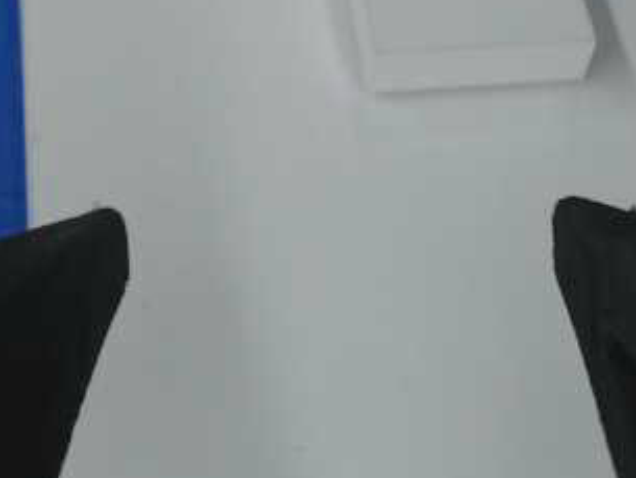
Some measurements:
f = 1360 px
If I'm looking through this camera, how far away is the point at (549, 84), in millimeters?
approximately 344mm
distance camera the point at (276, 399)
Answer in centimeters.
approximately 29cm
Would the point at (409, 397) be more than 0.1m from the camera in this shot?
yep
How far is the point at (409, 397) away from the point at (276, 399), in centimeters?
approximately 3cm
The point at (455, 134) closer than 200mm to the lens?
nope
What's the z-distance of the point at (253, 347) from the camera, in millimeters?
approximately 301mm
